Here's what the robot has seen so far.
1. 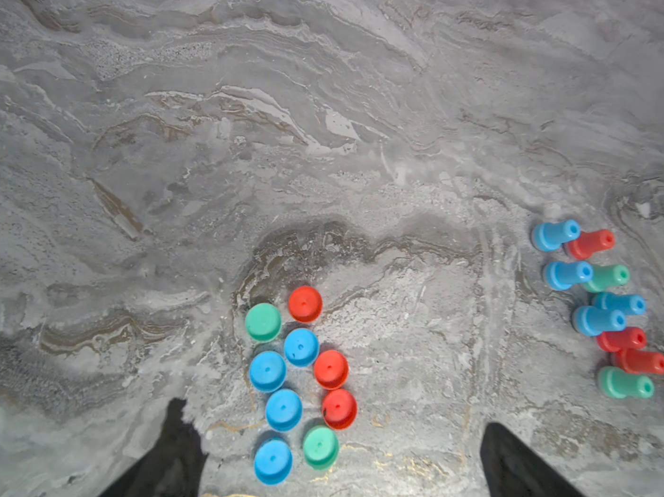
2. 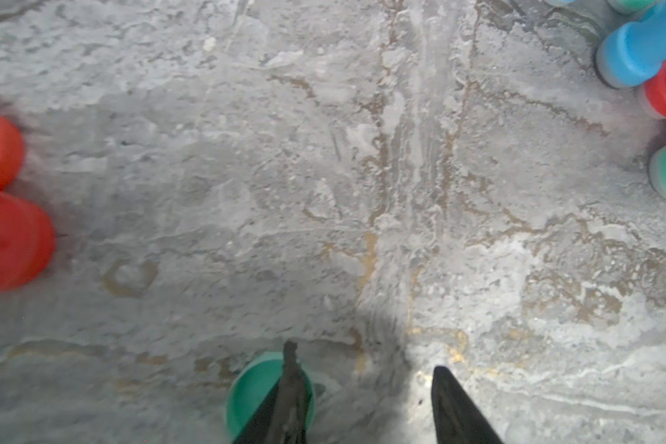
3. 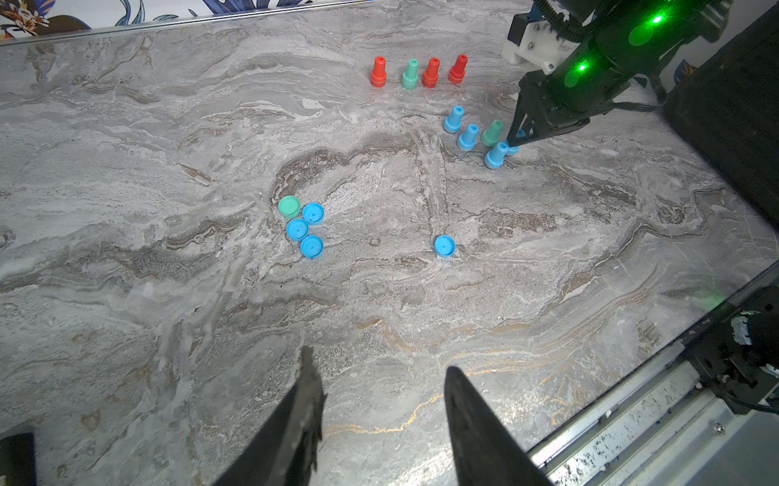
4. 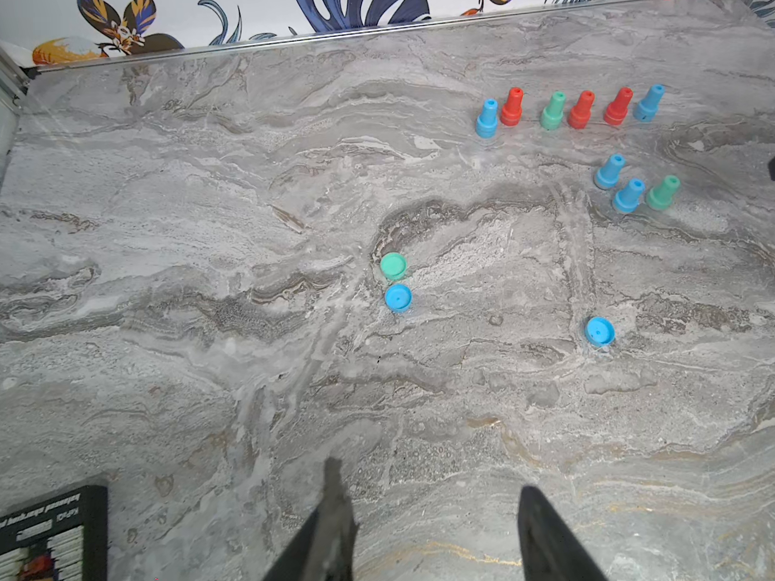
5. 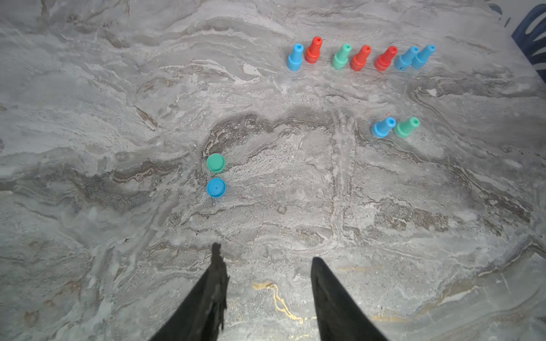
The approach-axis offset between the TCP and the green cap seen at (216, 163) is 18.5 centimeters.
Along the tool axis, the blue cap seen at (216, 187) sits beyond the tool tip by 16.0 centimeters.
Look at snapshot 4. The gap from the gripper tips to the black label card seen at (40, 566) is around 32.3 centimeters.
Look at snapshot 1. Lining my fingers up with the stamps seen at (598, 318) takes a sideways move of 23.0 centimeters right.
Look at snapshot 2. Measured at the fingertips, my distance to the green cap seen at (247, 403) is 3.7 centimeters.
